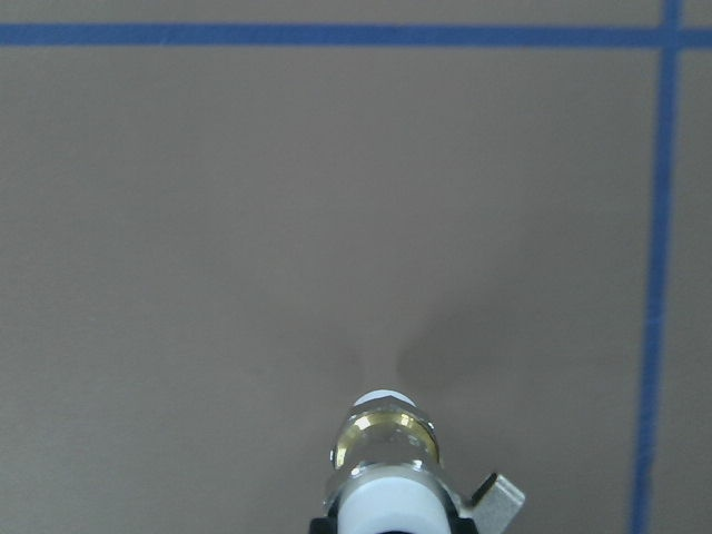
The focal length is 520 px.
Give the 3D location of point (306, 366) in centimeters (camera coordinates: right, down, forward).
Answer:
(-2.5, 4.9, 26.1)

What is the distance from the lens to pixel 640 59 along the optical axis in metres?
0.251

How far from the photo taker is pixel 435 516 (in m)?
0.149

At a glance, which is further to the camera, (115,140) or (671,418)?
(671,418)

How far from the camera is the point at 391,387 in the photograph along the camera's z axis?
26.3 cm

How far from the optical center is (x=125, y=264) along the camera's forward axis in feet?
0.831

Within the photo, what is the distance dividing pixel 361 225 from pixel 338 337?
57 millimetres

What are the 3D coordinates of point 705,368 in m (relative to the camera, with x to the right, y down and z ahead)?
(0.182, 0.052, 0.267)

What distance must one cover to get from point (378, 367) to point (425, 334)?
0.095 feet

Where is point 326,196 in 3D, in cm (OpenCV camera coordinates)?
(-1.4, -3.6, 25.3)

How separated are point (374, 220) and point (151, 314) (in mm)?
120

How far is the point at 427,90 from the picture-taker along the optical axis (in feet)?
0.819

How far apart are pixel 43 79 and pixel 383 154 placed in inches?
6.50

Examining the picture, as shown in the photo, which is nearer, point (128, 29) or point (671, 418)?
point (128, 29)

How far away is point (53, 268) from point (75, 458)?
0.097m

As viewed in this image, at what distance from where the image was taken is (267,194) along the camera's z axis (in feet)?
0.827

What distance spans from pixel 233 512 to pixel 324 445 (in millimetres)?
59

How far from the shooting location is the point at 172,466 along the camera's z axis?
10.37 inches

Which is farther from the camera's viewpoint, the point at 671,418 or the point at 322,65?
the point at 671,418

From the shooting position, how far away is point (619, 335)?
0.264 meters

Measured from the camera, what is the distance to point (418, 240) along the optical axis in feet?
0.842
